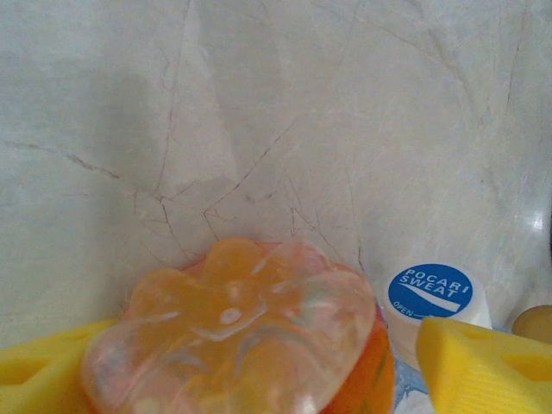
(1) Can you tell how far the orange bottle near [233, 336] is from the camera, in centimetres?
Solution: 7.3
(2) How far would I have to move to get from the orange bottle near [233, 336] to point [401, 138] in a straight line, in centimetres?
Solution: 9.5
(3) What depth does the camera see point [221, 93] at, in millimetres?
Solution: 92
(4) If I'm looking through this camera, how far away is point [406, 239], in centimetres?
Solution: 14.2
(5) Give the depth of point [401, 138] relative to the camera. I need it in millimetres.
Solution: 127
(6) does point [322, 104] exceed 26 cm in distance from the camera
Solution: No.
